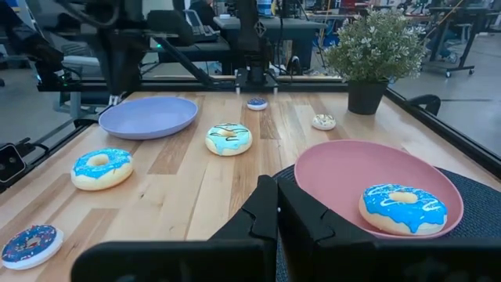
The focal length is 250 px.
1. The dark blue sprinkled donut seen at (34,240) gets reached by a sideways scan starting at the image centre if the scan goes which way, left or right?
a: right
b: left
b
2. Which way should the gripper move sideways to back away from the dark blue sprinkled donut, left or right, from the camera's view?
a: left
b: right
b
